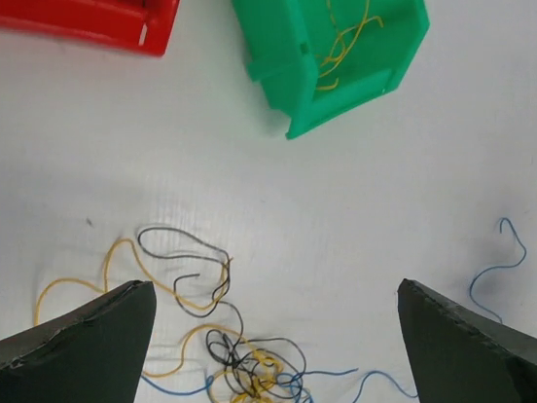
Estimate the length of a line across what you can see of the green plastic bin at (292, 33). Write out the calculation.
Physical span ≈ 13.2 cm
Opposite edges: (247, 69), (407, 69)
Span in pixels = 407 - 247 = 160 px
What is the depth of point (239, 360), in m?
0.354
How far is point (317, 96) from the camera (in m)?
0.312
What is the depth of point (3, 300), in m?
0.264
